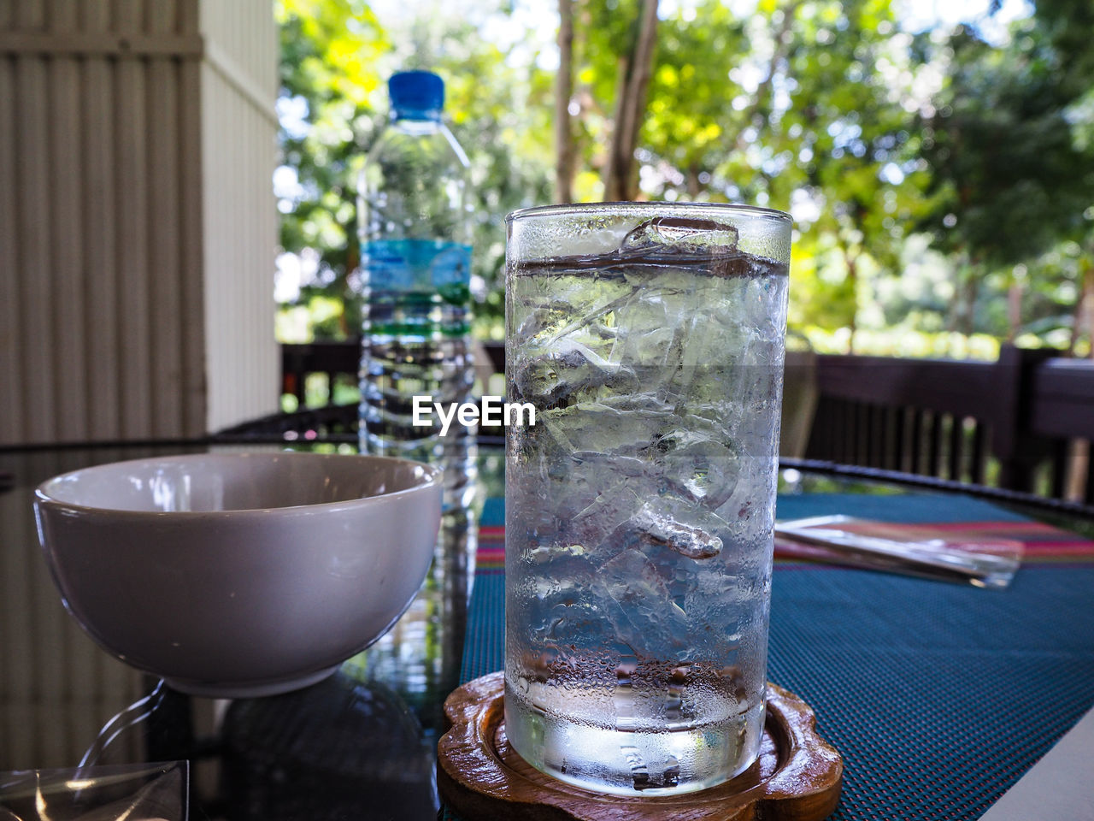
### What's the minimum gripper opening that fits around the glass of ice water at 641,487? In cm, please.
~6.8 cm

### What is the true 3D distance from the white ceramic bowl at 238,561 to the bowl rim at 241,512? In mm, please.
~13 mm

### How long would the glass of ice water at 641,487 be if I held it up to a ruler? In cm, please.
~15.0 cm

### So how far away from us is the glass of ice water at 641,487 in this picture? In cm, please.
~27.7 cm

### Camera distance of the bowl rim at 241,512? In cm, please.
~30.2 cm

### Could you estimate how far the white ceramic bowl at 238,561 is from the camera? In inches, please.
~11.9 in

